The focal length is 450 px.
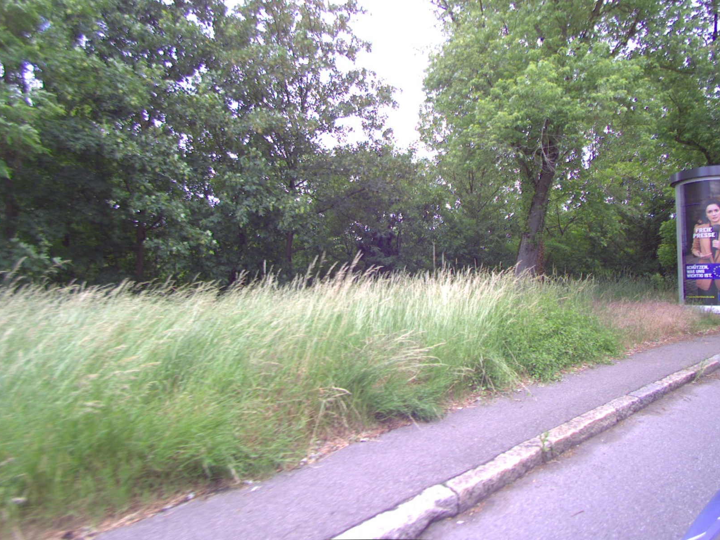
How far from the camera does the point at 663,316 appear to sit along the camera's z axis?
8870mm

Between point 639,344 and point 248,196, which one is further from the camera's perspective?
point 248,196

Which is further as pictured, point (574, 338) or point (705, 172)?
point (705, 172)

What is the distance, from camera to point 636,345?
7.61 metres

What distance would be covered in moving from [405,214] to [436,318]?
17.0 meters

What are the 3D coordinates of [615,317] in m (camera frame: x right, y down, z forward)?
(4.92, 0.89, 8.42)

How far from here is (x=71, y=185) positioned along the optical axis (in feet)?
37.9

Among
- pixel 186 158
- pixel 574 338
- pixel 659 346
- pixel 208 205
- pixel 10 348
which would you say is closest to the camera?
pixel 10 348

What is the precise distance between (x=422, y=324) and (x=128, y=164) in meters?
9.26

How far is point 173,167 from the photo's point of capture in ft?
38.3

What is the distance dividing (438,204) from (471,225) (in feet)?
7.80

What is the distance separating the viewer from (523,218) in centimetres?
1234

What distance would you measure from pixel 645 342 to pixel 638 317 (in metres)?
0.75

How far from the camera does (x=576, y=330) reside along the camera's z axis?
670 centimetres

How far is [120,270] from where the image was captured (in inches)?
565

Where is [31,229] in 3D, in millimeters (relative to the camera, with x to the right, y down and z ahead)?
(-7497, -894, 10537)

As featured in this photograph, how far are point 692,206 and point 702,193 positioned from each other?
0.38 m

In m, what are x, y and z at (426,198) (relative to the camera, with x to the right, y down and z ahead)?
(3.40, -3.48, 22.49)

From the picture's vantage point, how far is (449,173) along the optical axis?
2557 cm

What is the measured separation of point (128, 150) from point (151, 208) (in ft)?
4.47

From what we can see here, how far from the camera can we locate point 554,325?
6654mm

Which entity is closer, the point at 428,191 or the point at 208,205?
the point at 208,205

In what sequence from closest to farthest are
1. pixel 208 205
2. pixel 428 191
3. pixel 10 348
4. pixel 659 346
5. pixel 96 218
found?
pixel 10 348
pixel 659 346
pixel 96 218
pixel 208 205
pixel 428 191
